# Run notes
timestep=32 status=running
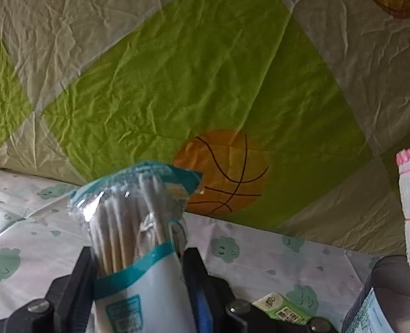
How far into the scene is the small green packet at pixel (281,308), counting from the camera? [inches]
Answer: 8.9 in.
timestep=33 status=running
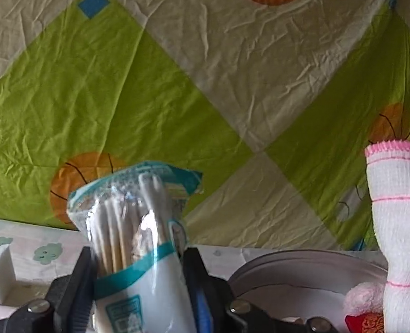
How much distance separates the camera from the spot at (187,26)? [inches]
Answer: 14.0 in.
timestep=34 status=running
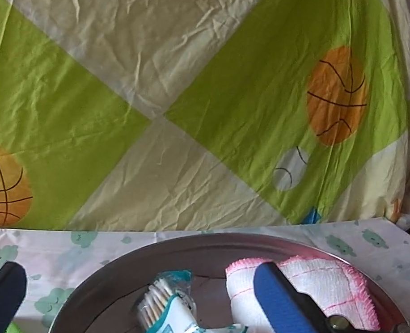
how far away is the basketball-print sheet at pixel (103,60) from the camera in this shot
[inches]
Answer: 11.6 in.
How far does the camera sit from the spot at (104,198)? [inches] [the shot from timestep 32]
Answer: 4.3 in.
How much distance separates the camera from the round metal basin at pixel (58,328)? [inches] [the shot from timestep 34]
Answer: 5.4 in.
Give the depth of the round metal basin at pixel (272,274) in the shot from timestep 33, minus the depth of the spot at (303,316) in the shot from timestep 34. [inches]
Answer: 10.0 in.
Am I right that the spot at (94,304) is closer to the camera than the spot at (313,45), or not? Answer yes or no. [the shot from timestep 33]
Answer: Yes.
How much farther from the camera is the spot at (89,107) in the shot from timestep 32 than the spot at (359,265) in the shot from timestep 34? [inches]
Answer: 2.0 in.
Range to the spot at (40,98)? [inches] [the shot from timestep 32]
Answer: 15.3 in.
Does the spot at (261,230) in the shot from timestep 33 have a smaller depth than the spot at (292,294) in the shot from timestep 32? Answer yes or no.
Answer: No.
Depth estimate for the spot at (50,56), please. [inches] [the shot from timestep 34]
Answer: 10.7 in.
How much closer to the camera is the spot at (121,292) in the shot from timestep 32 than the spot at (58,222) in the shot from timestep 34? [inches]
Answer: 10.8 in.
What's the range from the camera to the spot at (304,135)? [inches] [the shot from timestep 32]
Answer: 14.8 in.
